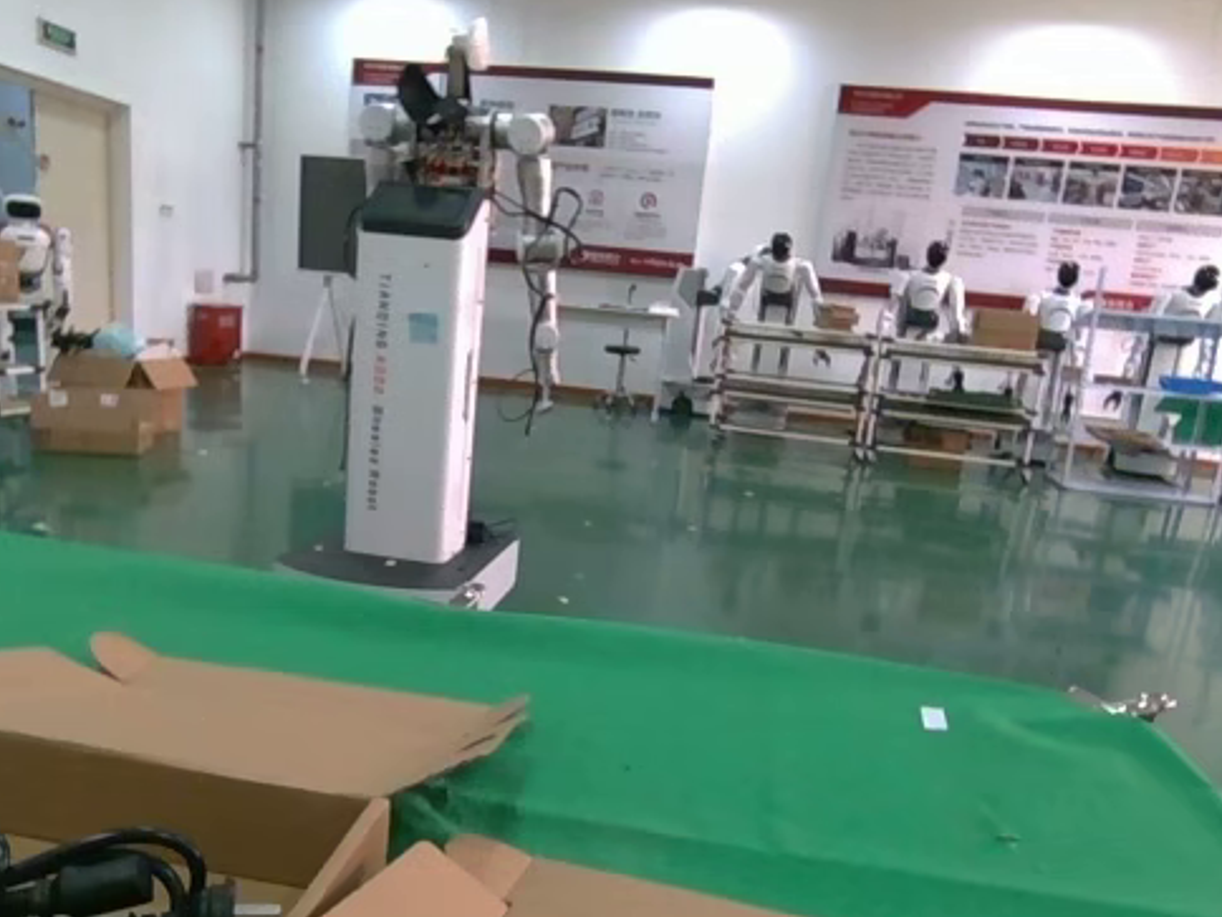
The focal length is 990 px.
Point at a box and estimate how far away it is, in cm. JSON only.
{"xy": [102, 405], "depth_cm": 482.5}
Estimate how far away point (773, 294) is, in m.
6.235
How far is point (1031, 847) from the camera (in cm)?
54.0
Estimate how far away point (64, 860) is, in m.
0.386
